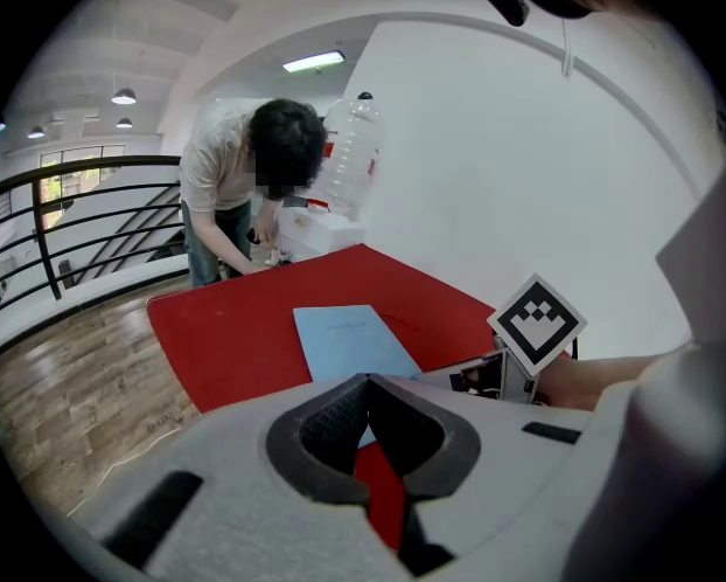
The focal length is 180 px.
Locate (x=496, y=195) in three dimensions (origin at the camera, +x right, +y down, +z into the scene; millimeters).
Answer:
(525, -375, 542)

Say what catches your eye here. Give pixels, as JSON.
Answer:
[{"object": "clear bottle", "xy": [351, 137]}]

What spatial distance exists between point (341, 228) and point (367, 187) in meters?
0.263

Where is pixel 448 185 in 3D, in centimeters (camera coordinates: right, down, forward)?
(34.6, -42.8, 60.6)

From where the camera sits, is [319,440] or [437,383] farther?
[437,383]

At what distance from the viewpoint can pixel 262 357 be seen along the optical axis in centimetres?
19.2

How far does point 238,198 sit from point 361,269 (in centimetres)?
69.8

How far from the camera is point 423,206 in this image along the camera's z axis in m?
0.675

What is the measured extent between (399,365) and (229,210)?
979 mm

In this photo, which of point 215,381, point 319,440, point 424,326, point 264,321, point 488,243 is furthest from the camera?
point 488,243

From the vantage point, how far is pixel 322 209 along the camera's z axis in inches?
25.17

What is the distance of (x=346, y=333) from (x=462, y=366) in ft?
0.544

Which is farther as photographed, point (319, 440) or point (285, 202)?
point (285, 202)

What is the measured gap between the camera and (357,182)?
2.073 feet

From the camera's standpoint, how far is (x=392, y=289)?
49.0 centimetres

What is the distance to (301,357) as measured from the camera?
0.701 ft

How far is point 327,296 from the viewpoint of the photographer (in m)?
0.358

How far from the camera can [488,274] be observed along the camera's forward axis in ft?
2.128
